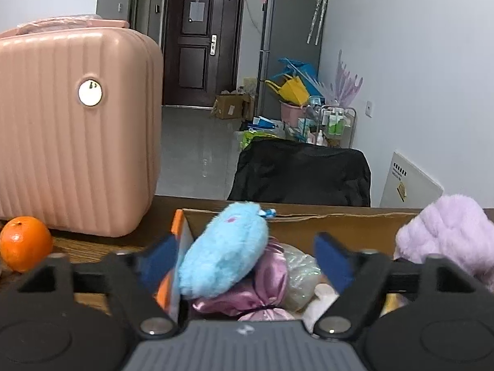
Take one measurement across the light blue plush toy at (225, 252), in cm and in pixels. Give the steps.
Real size ≈ 4.2 cm
Edge pixels: (202, 233), (249, 271)
Apparent size = √((249 − 202)² + (271 − 233)²) = 60 px
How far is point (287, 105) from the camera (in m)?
2.57
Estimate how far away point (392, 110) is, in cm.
142.1
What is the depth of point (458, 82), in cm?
90.8
